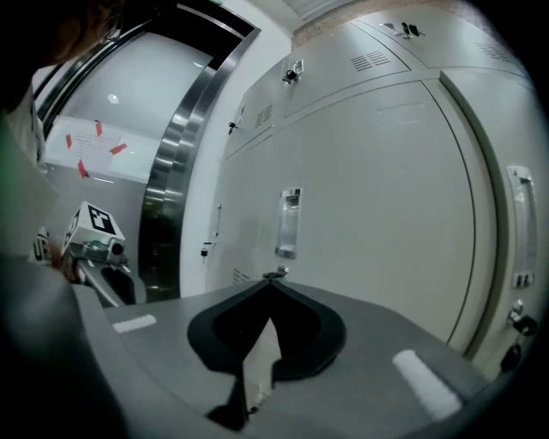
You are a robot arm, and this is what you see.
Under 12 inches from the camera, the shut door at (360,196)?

Yep

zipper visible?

Nope

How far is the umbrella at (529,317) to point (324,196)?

Umbrella not found

